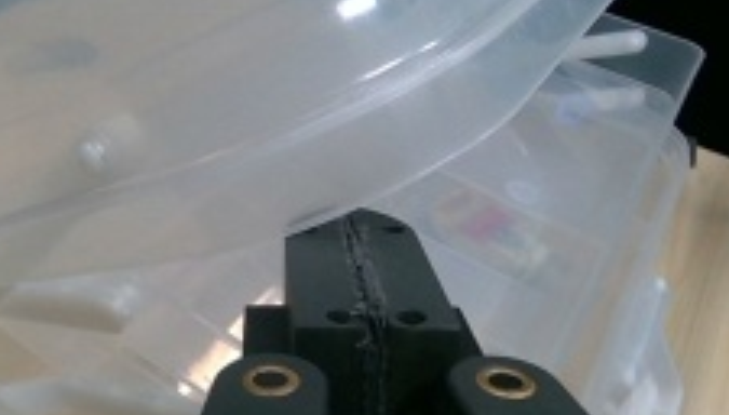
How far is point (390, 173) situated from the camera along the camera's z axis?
0.352ft

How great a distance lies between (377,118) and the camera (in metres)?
0.103

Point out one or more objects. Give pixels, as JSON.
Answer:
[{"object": "box", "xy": [568, 257]}, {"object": "tilted lid", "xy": [163, 47]}]

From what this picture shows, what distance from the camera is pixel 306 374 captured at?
0.234 ft

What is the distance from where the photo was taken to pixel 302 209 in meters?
0.106

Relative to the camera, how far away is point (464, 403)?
70 mm

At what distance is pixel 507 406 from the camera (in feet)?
0.227

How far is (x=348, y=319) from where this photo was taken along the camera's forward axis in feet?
0.271

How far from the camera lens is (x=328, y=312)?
3.25 inches

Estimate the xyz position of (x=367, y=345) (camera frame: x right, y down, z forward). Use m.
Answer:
(0.000, 0.016, 0.080)

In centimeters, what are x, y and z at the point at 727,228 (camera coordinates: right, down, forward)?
(24.4, 1.5, 50.8)
